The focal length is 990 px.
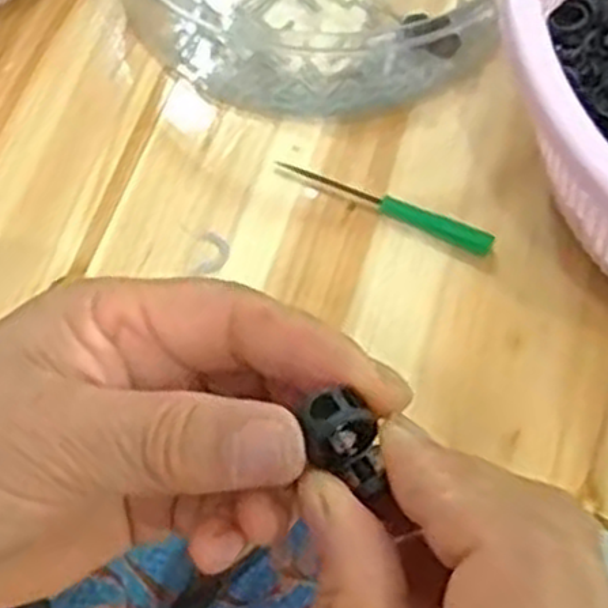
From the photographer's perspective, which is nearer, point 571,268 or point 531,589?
point 531,589

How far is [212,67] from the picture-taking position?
1.488ft

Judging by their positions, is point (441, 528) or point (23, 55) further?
point (23, 55)

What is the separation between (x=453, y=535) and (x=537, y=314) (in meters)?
0.232

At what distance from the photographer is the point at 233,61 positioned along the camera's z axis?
0.453m

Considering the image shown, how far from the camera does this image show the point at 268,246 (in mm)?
413

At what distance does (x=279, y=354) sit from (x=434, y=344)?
0.180m

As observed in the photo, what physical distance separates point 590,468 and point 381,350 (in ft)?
0.295

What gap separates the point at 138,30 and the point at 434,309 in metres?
0.198

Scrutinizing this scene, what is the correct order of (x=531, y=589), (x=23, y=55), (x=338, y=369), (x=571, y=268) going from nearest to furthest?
(x=531, y=589), (x=338, y=369), (x=571, y=268), (x=23, y=55)

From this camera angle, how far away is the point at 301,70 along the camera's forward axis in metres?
0.449

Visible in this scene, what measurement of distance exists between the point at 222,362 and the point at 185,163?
21.6 centimetres

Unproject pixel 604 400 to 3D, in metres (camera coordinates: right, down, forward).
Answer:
(0.116, 0.037, 0.386)

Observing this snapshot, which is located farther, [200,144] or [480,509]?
[200,144]

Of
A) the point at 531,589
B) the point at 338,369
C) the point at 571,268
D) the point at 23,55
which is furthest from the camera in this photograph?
the point at 23,55

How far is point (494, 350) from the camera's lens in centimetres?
39.4

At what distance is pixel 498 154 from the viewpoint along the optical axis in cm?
43.6

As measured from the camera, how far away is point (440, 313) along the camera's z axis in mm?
400

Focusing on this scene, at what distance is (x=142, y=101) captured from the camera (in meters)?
0.449

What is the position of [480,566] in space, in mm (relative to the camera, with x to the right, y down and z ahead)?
(31, 46, 175)

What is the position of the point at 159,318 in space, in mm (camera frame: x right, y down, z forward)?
(-34, 4, 232)

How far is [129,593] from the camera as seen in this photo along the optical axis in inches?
24.55
